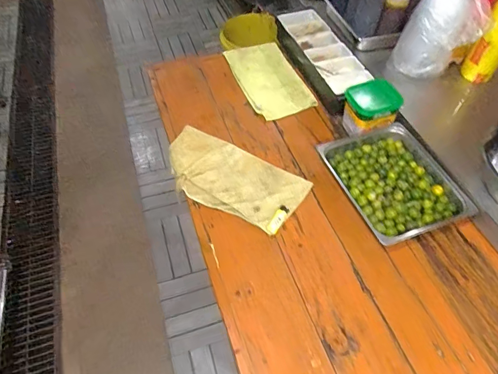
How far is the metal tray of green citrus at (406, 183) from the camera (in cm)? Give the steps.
Edge pixels: (317, 146), (476, 211)
True size ≈ 44.1 cm
Apparent size = sqrt((476 - 317)^2 + (211 - 146)^2) = 172 px
Focal length ≈ 380 px
Distance from the camera = focal length * true size / apparent size = 380 * 44.1 / 172 = 97.4 cm
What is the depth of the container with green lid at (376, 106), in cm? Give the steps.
Edge pixels: (344, 104), (403, 104)
True size ≈ 16.3 cm
Apparent size = 403 - 344 = 59 px
Distance from the camera = focal length * true size / apparent size = 380 * 16.3 / 59 = 105.0 cm
